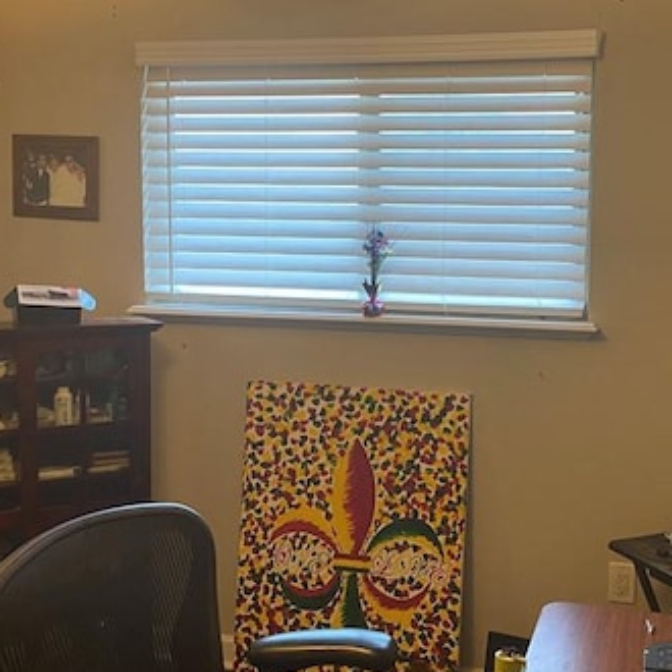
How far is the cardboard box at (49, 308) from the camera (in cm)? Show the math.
Opposite edges: (5, 305), (95, 305)
Actual size: about 28.1 cm
Size in the image = 95 - 5 = 90 px
Focal length: about 890 px
Depth = focal length * actual size / size in the image = 890 * 28.1 / 90 = 277.9 cm
